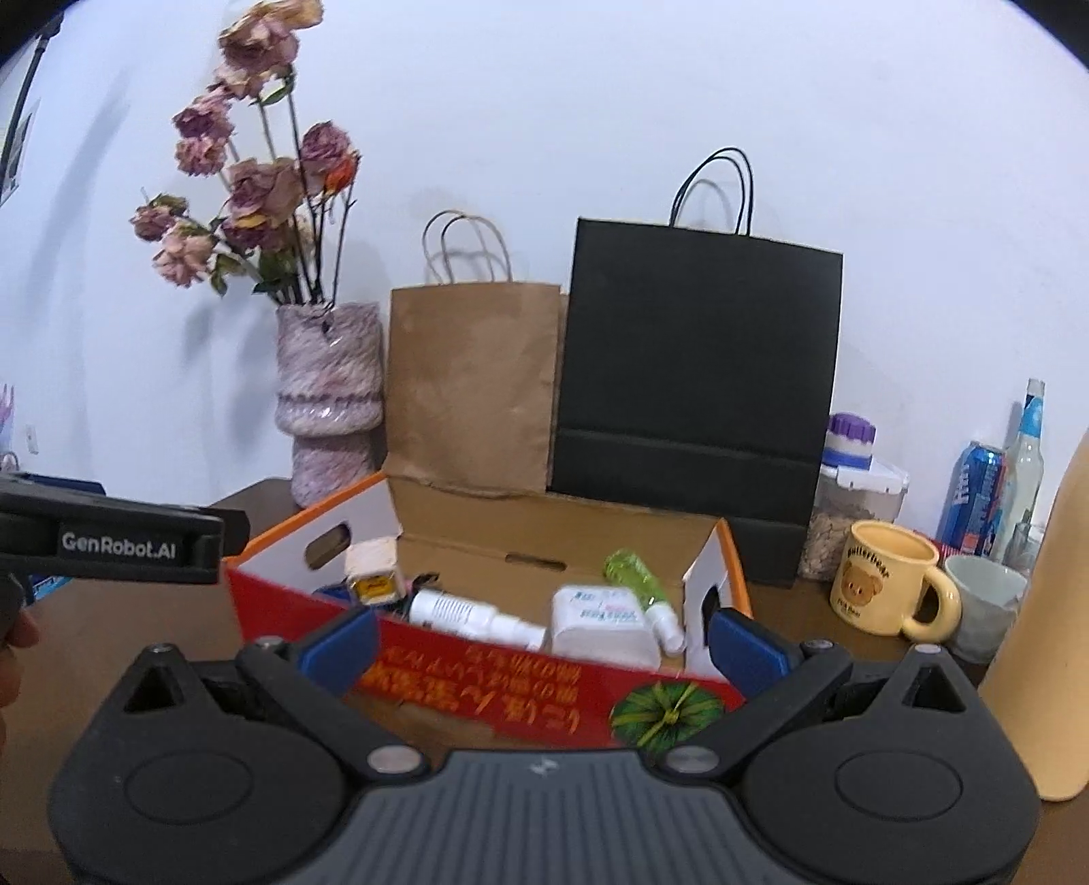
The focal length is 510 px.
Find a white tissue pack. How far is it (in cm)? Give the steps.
Position in the image: (599, 623)
Edge pixels: (551, 621), (653, 630)
Apparent size = √((653 − 551)² + (630 − 621)²) = 102 px
Physical size ≈ 6.7 cm
Depth = focal length × physical size ÷ apparent size = 510 × 6.7 ÷ 102 = 33.5 cm
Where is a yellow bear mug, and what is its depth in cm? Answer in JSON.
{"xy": [885, 579], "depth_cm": 36.5}
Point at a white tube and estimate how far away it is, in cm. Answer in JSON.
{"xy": [470, 617], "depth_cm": 34.3}
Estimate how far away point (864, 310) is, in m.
0.477
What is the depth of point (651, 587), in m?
0.398
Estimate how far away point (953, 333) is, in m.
0.453
